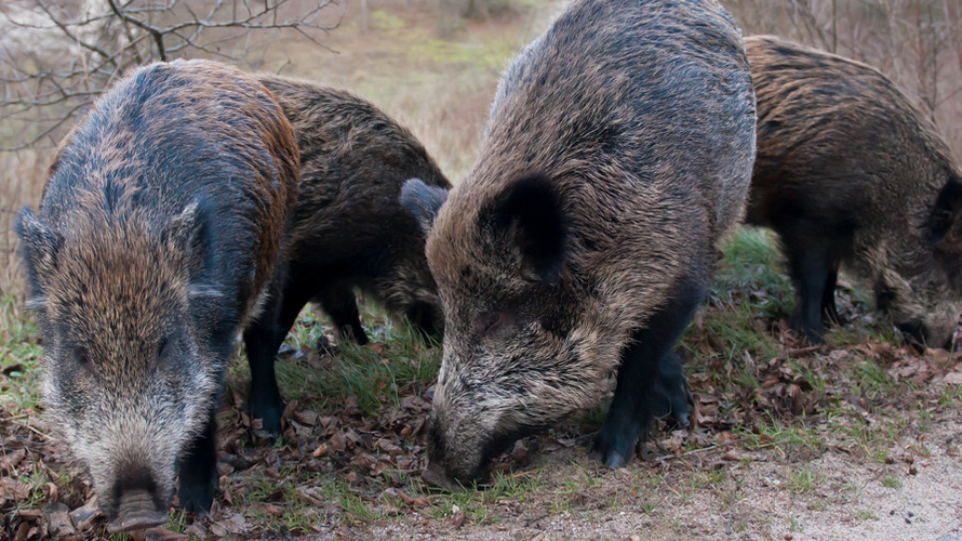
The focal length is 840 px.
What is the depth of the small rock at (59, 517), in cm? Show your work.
Edge pixels: (53, 502), (63, 536)
Actual span ≈ 14.4 cm
Span in the image = √((63 − 53)² + (536 − 502)²) = 35 px
Depth = focal length × actual span ÷ span in the image = 840 × 14.4 ÷ 35 = 345.6 cm
